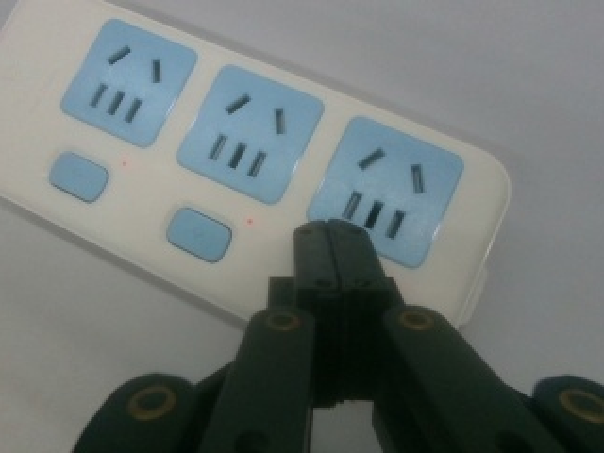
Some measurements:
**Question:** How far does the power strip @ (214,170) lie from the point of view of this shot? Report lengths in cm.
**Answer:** Roughly 11.6 centimeters.

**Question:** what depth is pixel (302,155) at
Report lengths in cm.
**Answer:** About 11.5 centimeters.

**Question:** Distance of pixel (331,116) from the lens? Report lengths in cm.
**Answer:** I'd estimate 11.7 centimeters.

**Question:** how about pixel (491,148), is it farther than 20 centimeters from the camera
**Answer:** No

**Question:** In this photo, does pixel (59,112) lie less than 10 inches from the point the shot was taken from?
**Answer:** Yes

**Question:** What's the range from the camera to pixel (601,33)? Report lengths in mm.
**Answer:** Its depth is about 146 millimeters.

